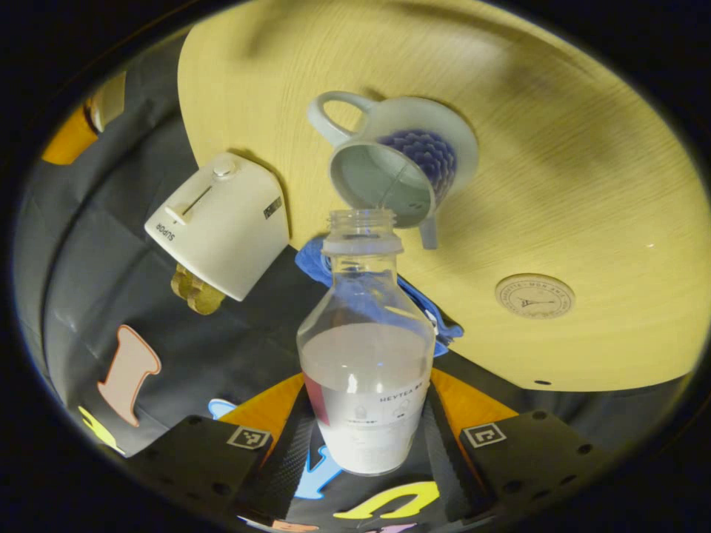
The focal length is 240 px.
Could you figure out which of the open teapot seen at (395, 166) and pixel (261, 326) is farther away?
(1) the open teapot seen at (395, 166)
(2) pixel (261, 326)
(2) pixel (261, 326)
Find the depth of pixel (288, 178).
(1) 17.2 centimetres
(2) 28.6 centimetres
(2) 28.6 centimetres
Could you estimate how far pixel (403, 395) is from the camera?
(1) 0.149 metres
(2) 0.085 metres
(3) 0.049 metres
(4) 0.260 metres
(2) 0.085 metres
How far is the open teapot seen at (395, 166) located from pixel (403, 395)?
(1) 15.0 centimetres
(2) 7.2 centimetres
(1) 15.0 centimetres
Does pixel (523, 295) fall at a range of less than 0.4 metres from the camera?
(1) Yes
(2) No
(1) Yes
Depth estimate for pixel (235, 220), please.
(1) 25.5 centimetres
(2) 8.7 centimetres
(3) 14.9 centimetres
(1) 25.5 centimetres
